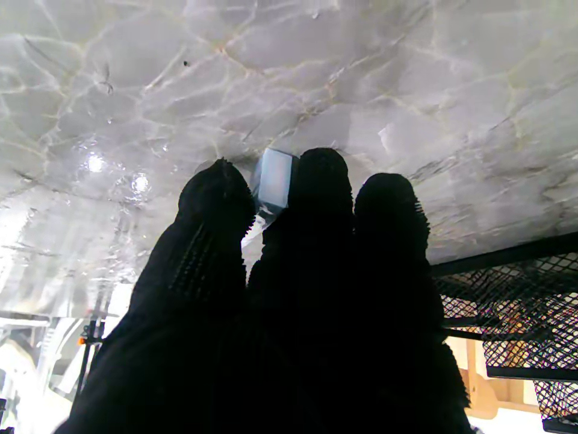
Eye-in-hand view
Give me the depth of the spot at pixel [513, 69]. Use centimetres.
Answer:
8.1
So how far away from us is the spot at pixel [106, 155] in this picture in centimetres?
Answer:
11.8
What's the z-distance of the spot at pixel [453, 173] from the camera in centimetres?
Answer:
12.4
